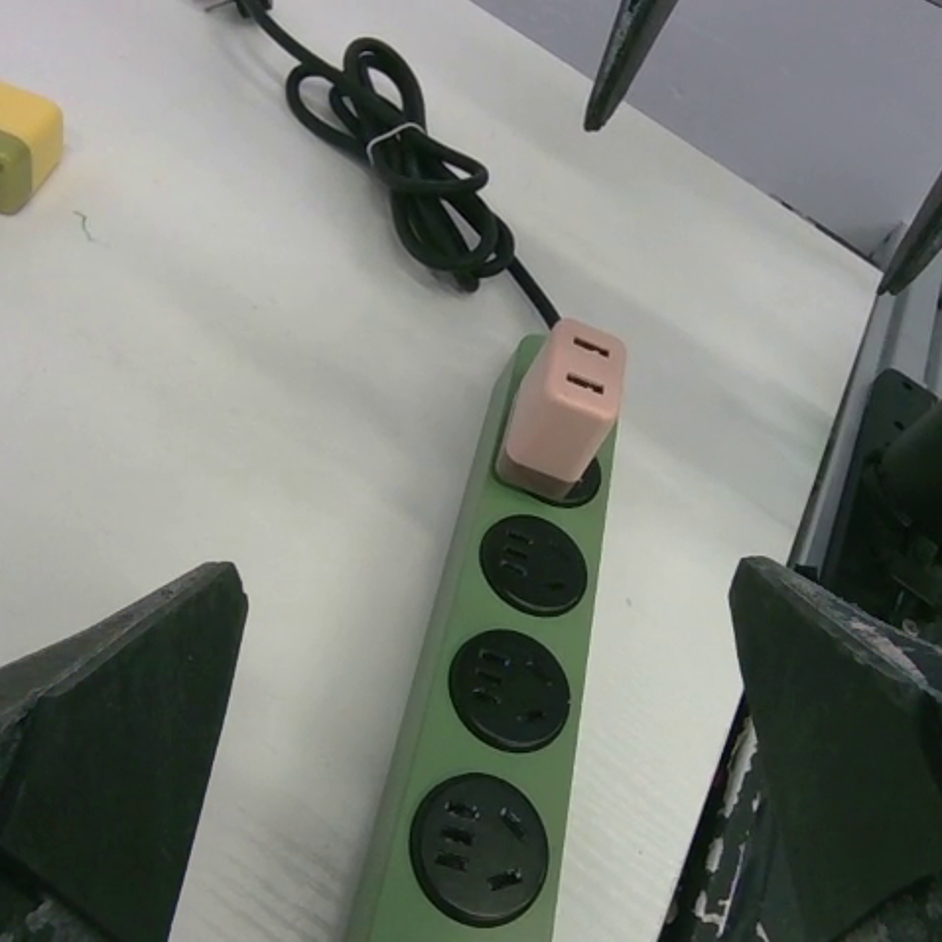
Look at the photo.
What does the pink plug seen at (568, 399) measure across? 32 mm
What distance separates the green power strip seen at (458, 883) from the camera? 205 mm
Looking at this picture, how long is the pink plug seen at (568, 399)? 58 mm
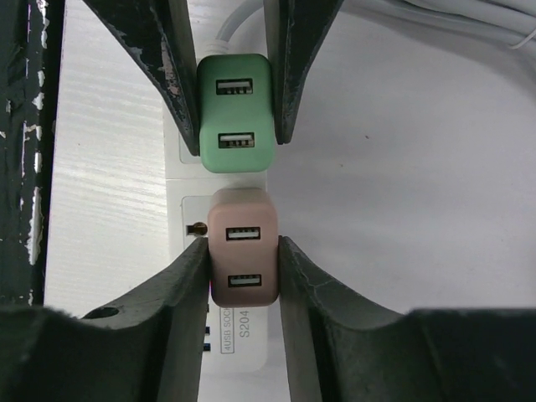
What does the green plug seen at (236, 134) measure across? 24 mm
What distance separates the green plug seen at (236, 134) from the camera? 122 mm
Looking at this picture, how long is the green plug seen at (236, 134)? 39 mm
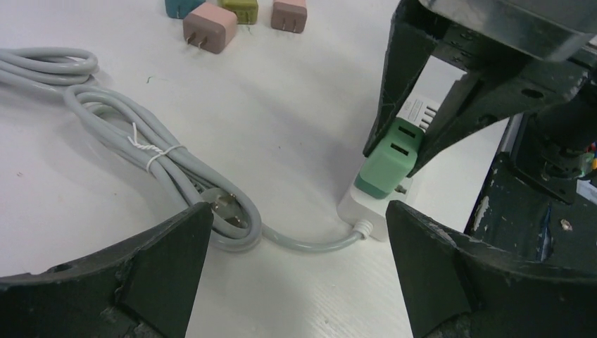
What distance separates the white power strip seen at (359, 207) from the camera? 222 mm
